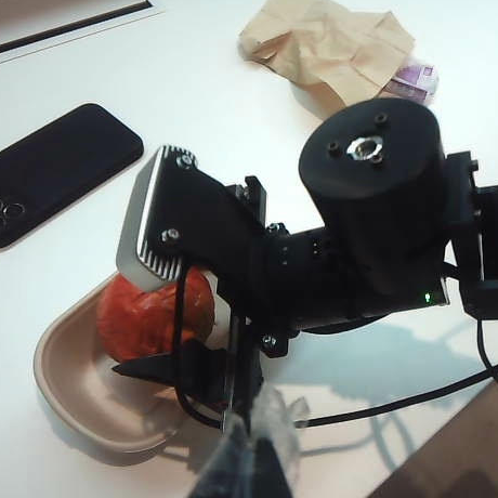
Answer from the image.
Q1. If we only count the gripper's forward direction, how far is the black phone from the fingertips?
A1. 0.342 metres forward.

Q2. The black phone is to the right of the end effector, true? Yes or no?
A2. No

